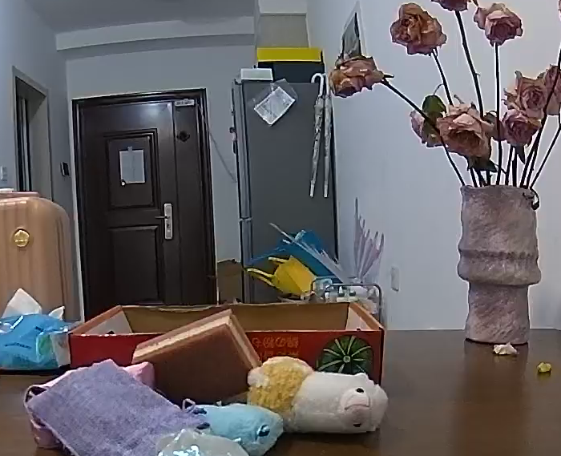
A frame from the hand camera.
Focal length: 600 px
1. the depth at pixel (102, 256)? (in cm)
About 500.9 centimeters.
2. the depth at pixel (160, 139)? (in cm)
About 508.4 centimeters.
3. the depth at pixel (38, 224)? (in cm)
About 82.4 centimeters.
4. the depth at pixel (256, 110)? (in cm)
About 344.7 centimeters.
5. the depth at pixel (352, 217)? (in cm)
About 304.3 centimeters.
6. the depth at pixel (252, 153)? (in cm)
About 344.6 centimeters.
